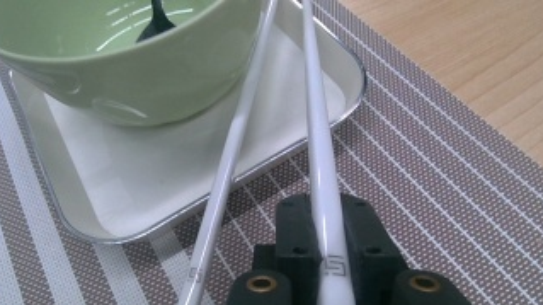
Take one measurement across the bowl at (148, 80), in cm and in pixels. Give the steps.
True size ≈ 9.1 cm
Edge pixels: (4, 63), (245, 63)
Size in the image = 245 - 4 = 241 px
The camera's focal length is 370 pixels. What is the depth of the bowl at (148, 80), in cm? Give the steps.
Depth = focal length * true size / size in the image = 370 * 9.1 / 241 = 14.0 cm
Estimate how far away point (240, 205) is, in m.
0.168
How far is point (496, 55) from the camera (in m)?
0.198
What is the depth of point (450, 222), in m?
0.157
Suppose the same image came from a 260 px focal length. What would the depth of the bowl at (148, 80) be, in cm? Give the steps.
Depth = focal length * true size / size in the image = 260 * 9.1 / 241 = 9.8 cm
